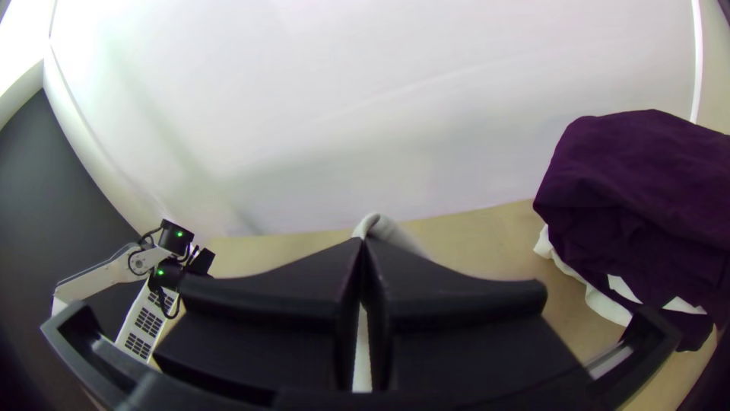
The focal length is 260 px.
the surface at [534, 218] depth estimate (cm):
35
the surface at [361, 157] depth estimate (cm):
53
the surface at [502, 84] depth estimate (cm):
37
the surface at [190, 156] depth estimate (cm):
63
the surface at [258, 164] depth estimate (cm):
60
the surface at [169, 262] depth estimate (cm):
35
